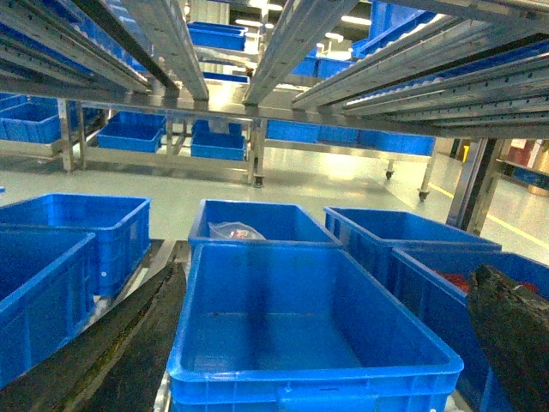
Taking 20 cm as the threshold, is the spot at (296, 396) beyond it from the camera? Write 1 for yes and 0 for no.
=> 1
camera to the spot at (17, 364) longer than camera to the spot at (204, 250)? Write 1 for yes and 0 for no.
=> 0
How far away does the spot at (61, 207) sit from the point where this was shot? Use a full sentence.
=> The range from the camera to the spot at (61, 207) is 108.0 cm.
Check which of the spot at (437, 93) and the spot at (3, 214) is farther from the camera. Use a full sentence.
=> Comparing the spot at (3, 214) and the spot at (437, 93), the more distant object is the spot at (3, 214).
